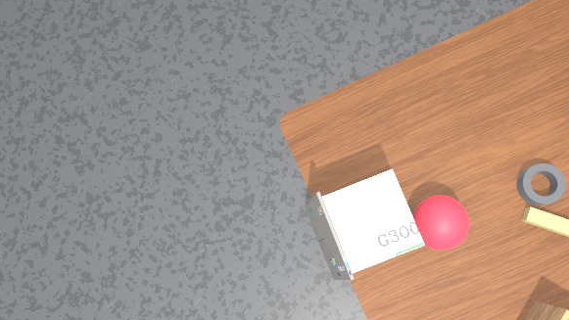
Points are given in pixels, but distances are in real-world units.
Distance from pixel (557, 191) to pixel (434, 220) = 17.1 centimetres
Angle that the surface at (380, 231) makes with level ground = 0°
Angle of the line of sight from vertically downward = 13°
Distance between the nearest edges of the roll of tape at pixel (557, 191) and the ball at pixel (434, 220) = 8.2 centimetres
